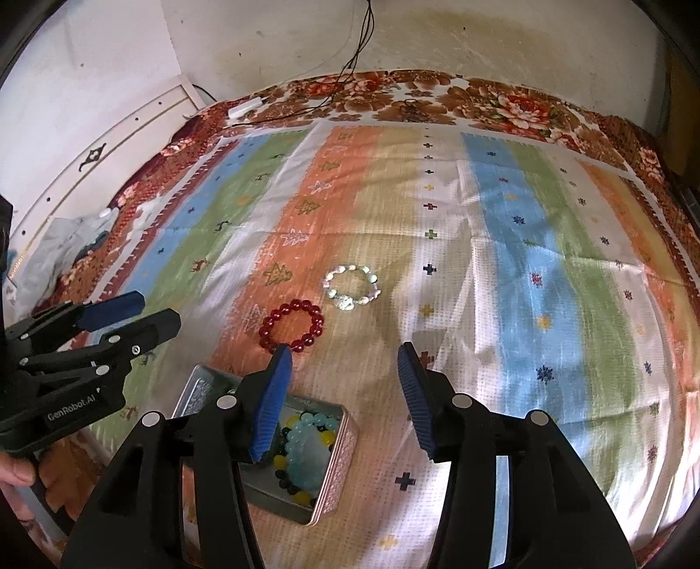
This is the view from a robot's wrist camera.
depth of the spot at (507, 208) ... 35.6 centimeters
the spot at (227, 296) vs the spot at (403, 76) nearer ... the spot at (227, 296)
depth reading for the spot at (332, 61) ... 73.7 centimeters
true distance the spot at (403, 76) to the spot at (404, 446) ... 100.0 centimeters
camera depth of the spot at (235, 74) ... 81.8 centimeters
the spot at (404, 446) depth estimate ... 19.3 centimeters
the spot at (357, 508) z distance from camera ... 16.4 centimeters
